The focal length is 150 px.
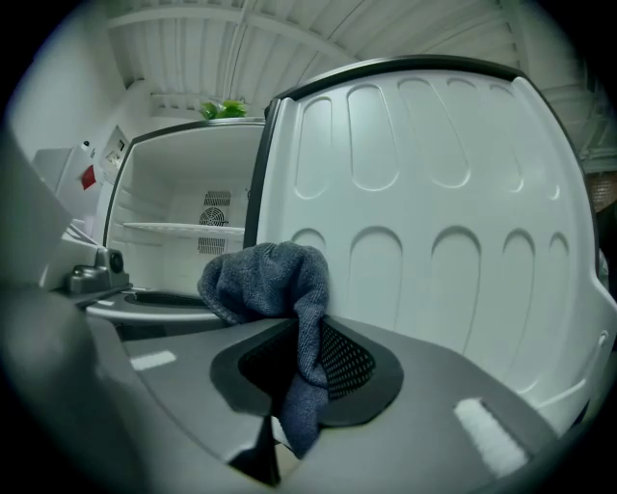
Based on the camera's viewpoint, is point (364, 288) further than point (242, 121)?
No

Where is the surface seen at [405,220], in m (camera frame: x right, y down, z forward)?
(0.071, -0.017, 0.097)

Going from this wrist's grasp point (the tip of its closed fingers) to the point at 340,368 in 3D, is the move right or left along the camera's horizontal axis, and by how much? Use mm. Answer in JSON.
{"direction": "right", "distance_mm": 25}

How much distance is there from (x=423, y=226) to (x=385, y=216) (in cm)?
3.0

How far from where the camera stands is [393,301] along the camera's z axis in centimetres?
9.6

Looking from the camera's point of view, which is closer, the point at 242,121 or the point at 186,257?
the point at 242,121

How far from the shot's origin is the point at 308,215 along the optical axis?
0.137m

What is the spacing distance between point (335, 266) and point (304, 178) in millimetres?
95

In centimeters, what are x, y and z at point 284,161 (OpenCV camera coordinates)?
(-2.9, -9.2, 14.9)

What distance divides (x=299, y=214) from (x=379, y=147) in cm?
9.8

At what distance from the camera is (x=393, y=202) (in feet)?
0.333

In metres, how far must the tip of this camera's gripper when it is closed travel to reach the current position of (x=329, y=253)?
0.053

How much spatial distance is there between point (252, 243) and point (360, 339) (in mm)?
135

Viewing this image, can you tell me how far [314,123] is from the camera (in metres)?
0.146

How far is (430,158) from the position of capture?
8.8 cm

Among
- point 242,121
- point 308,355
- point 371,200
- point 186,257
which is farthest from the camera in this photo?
point 186,257

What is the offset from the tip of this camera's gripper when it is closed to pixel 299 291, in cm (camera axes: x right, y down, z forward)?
(-0.1, -1.9, -0.5)

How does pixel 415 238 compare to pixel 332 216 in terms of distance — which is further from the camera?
pixel 332 216

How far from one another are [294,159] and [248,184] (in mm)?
331

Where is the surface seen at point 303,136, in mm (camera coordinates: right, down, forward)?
(-9, -129, 152)

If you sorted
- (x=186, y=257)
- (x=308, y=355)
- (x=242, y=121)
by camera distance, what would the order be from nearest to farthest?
(x=308, y=355)
(x=242, y=121)
(x=186, y=257)

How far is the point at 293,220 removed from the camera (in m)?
0.144

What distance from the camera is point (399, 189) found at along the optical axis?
0.100 metres

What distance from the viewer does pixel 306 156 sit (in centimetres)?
14.6

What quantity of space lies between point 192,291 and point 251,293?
441mm

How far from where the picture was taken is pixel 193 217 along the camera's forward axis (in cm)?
38.3

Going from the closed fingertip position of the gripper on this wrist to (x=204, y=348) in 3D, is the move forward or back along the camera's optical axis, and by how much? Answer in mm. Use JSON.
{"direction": "back", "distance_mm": 63}
